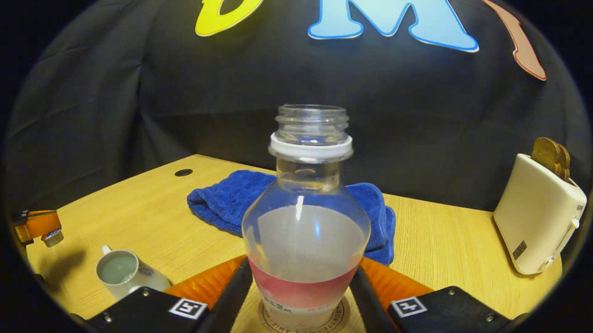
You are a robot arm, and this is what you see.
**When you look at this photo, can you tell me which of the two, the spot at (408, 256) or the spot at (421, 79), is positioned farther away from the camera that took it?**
the spot at (421, 79)

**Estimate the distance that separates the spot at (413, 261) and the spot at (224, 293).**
23.5 cm

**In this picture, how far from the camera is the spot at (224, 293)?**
8.7 cm

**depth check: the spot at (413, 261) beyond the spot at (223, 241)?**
no

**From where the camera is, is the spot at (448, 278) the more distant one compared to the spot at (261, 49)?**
no

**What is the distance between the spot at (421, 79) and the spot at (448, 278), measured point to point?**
37.0 cm

